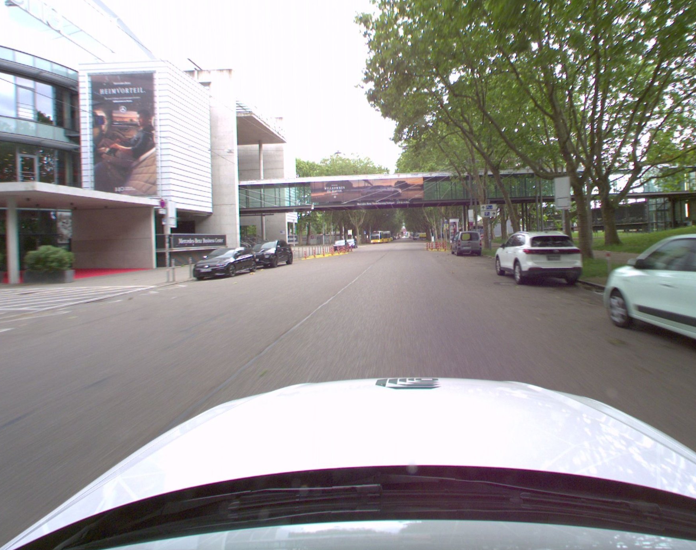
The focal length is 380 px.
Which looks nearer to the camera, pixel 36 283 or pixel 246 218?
pixel 36 283

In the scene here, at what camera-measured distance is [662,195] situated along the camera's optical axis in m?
38.4

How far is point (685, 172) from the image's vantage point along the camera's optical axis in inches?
989

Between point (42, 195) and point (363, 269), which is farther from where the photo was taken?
point (42, 195)

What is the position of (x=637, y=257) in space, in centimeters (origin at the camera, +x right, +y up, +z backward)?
(436, 23, -522)

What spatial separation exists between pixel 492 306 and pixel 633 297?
2846mm

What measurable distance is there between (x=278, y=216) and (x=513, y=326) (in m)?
47.0

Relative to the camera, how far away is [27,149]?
94.8 feet

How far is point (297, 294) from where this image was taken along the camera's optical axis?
11.1 metres

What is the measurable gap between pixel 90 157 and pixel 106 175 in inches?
71.4

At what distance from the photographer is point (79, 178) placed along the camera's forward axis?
3099 centimetres

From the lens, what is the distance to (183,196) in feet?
99.5

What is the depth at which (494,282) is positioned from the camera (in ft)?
39.3

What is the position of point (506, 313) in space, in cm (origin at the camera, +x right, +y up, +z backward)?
(310, -73, -718)

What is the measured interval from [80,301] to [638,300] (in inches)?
629

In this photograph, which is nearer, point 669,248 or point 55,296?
point 669,248

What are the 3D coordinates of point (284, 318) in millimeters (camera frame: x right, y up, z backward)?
(-1150, -800, -7806)

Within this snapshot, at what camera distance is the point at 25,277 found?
80.9 feet

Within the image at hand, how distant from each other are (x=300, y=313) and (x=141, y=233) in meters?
24.0

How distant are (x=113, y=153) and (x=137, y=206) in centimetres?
539

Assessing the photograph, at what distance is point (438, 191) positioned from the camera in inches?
1540

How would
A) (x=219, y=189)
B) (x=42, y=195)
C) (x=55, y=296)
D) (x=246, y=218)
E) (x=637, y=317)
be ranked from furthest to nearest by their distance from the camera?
(x=246, y=218)
(x=219, y=189)
(x=42, y=195)
(x=55, y=296)
(x=637, y=317)

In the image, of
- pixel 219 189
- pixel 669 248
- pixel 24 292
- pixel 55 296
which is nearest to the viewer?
pixel 669 248
